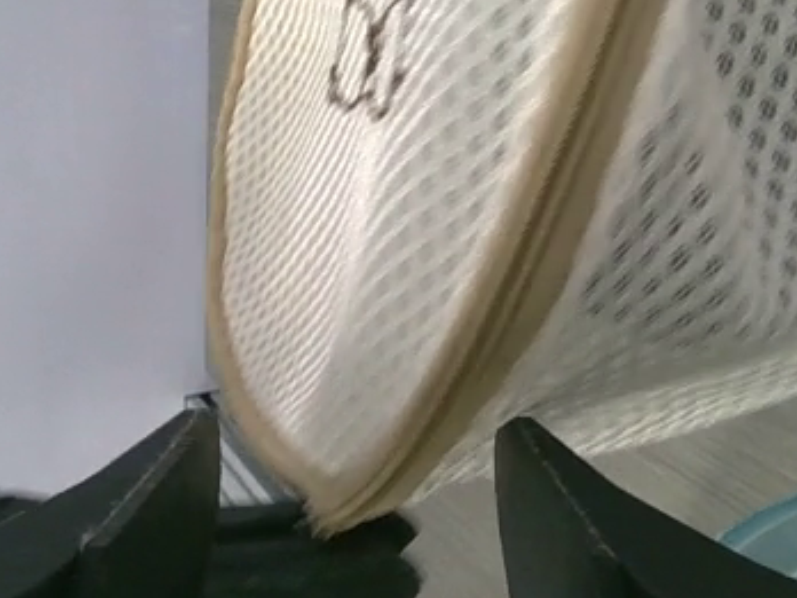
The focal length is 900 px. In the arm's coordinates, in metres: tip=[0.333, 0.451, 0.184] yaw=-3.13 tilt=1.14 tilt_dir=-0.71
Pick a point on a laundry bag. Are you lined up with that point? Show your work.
Laundry bag: pixel (637, 1)
Spot straight below the gripper: (353, 434)
Offset right in the image ≈ 0.047 m
Offset up in the image ≈ 0.064 m
Image right, in the arm's axes = (cos(yaw), sin(yaw)) = (cos(-3.13), sin(-3.13)) = (-1.000, -0.012)
Image up, in the arm's axes = (-sin(yaw), cos(yaw)) = (0.012, -1.000)
Move = offset right * image right + offset up * image up = 0.047 * (-1.000, -0.012) + 0.064 * (0.012, -1.000) = (-0.046, -0.065) m
Goal = tip + move = (0.333, 0.451) + (-0.046, -0.065) = (0.287, 0.386) m
Length of the move = sqrt((-0.046)^2 + (-0.065)^2) = 0.080 m
Lined up (within 0.02 m)? 0.080 >= 0.02, so no
